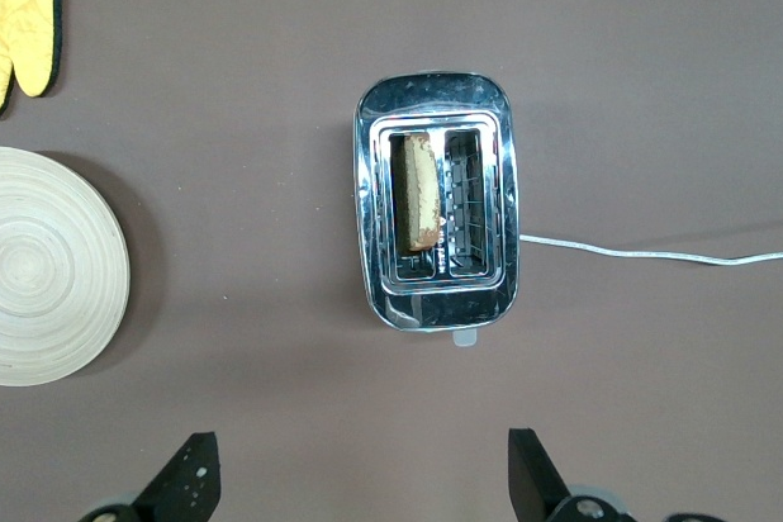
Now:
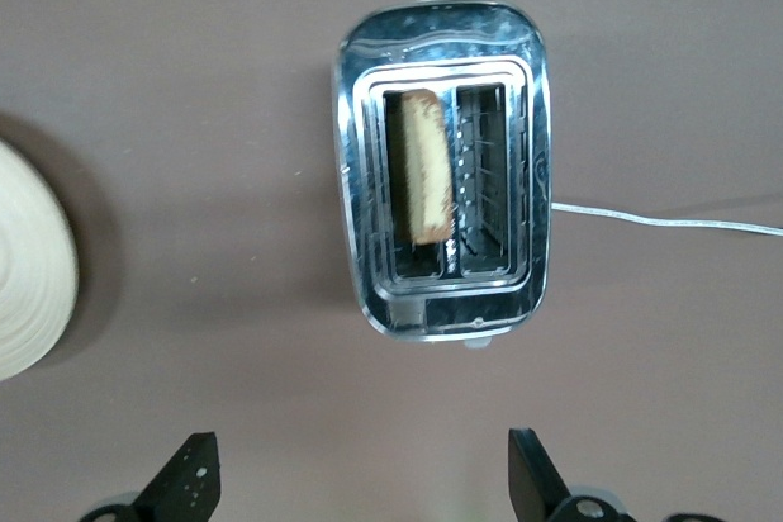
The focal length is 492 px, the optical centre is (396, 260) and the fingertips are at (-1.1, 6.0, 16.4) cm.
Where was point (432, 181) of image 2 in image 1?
[425, 195]
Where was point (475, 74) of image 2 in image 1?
[458, 122]
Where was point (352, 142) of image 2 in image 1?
[365, 171]
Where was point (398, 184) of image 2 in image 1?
[401, 208]
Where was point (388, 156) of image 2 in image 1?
[392, 184]
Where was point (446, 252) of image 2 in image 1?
[437, 256]
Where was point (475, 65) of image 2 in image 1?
[458, 116]
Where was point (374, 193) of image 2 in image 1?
[381, 211]
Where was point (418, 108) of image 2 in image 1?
[416, 143]
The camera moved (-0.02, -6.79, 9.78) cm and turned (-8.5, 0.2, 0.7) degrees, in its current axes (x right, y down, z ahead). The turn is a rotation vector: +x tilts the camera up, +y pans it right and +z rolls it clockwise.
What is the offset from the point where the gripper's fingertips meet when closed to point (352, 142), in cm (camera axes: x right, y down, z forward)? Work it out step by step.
In image 1: (365, 171)
Lens distortion: small
Without the rotation = (365, 171) rotated by (8.5, -0.2, -0.7) degrees = (360, 93)
Shift in y = 93 − 142 = -49 px
Pixels from centre = 93 − 260 = -167 px
Depth = (focal length × move down − pixels from centre × move ahead) ÷ shift = (492 × (-6.79) − (-167) × 9.78) ÷ (-49) = (-3340.68 − (-1633.26)) ÷ (-49) = -1707.42 ÷ (-49) = 34.8 cm
Right of the camera = (x − centre x) × depth ÷ focal length = (352 − 396) × 34.8 ÷ 492 = -3.1 cm
Down from the camera = (y − centre y) × depth ÷ focal length = (142 − 260) × 34.8 ÷ 492 = -8.3 cm
From the fingertips = (right, down, depth) − fingertips = (-3.1, -8.3, 34.8) − (-1.1, 6.0, 16.4) = (-2.0, -14.3, 18.4) cm
If I closed now, would that point be between the fingertips? no
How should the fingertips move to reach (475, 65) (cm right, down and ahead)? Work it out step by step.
In image 1: (458, 116)
Lens distortion: small
Without the rotation = (458, 116) rotated by (8.5, -0.2, -0.7) degrees = (457, 32)
Shift in y = 32 − 65 = -33 px
Pixels from centre = 32 − 260 = -228 px
Depth = (focal length × move down − pixels from centre × move ahead) ÷ shift = (492 × (-6.79) − (-228) × 9.78) ÷ (-33) = (-3340.68 − (-2229.84)) ÷ (-33) = -1110.84 ÷ (-33) = 33.7 cm
Right of the camera = (x − centre x) × depth ÷ focal length = (475 − 396) × 33.7 ÷ 492 = 5.4 cm
Down from the camera = (y − centre y) × depth ÷ focal length = (65 − 260) × 33.7 ÷ 492 = -13.4 cm
From the fingertips = (right, down, depth) − fingertips = (5.4, -13.4, 33.7) − (-1.1, 6.0, 16.4) = (6.5, -19.4, 17.3) cm
If I closed now, would that point be between the fingertips? no
